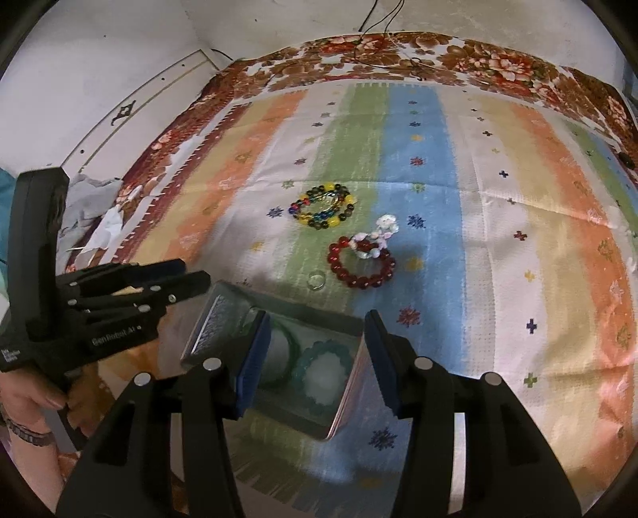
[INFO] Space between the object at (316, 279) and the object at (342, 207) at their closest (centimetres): 6.1 centimeters
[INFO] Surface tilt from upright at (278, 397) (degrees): 86 degrees
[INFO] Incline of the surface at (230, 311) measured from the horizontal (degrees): 87 degrees
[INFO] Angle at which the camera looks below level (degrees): 57 degrees
